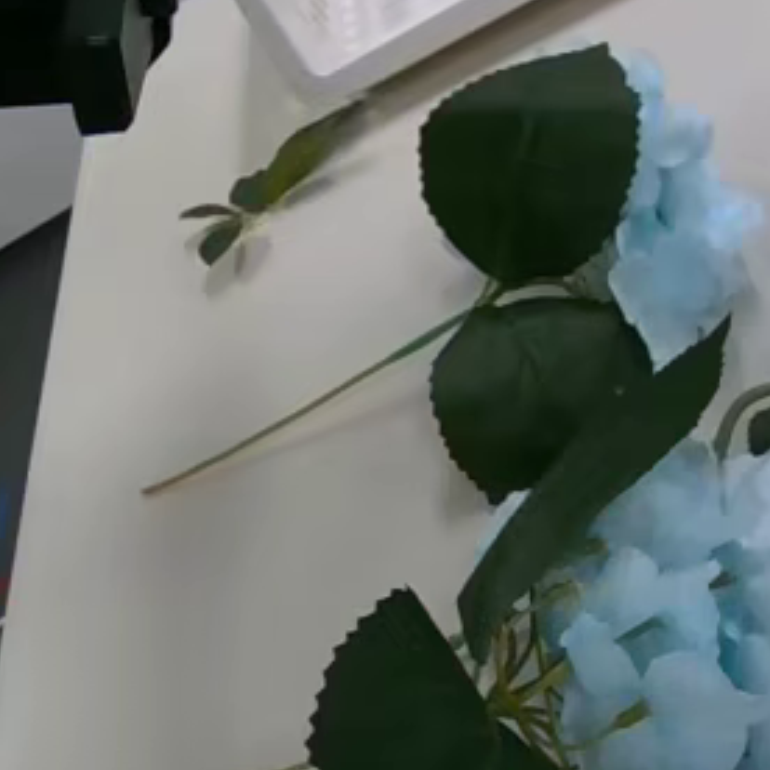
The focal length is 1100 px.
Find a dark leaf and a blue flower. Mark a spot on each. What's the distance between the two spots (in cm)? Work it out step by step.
Dark leaf: at (534, 168), depth ≈ 41.7 cm
Blue flower: at (676, 244), depth ≈ 39.8 cm
Offset across the image ≈ 5.8 cm
Depth offset = 41.7 - 39.8 = 1.9 cm
Distance = √(offset across the image² + depth offset²) = √(5.8² + 1.9²) = 6.1 cm
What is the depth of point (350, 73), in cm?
66.8
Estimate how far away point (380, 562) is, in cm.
44.5
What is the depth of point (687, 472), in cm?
27.1
